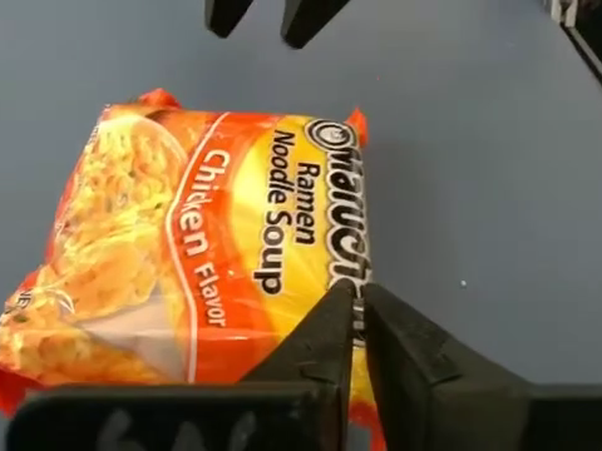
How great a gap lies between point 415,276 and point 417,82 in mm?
139

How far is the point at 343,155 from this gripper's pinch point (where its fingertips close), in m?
0.058

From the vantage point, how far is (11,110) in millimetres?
211

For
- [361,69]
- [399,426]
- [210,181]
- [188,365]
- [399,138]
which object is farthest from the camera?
[361,69]

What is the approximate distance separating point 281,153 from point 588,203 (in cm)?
15.4

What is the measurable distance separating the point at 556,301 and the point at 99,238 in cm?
16.6

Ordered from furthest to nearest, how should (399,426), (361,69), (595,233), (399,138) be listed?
(361,69) > (399,138) > (595,233) > (399,426)

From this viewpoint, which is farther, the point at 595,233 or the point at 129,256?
the point at 595,233

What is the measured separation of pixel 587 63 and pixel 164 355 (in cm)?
32.0

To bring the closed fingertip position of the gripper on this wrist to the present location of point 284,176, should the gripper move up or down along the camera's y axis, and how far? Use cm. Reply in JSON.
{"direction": "up", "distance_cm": 3.6}

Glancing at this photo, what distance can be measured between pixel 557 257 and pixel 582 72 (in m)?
0.169

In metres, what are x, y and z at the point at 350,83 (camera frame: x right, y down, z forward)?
(0.030, -0.084, 0.239)

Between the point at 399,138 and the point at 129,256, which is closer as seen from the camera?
the point at 129,256

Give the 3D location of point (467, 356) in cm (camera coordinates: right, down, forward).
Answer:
(2.7, 2.1, 6.5)

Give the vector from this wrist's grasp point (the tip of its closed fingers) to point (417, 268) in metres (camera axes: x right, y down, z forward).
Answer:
(0.031, -0.003, 0.053)

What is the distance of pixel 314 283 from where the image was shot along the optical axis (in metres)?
0.112

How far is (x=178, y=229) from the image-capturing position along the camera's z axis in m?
0.122

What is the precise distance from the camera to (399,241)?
170 mm

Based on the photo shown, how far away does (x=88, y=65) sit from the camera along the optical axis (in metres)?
0.239

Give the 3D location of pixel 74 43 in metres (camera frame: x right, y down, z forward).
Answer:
(-0.137, -0.111, 0.253)

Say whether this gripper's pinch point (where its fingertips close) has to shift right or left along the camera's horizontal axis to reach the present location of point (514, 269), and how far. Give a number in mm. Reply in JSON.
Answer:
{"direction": "right", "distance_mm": 73}

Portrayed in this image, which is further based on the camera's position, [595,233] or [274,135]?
[595,233]

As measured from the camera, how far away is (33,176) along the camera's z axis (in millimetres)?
184

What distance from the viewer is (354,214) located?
0.128 meters

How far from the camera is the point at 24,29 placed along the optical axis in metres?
0.258

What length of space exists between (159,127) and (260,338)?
0.088m

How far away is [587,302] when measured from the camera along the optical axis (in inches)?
6.12
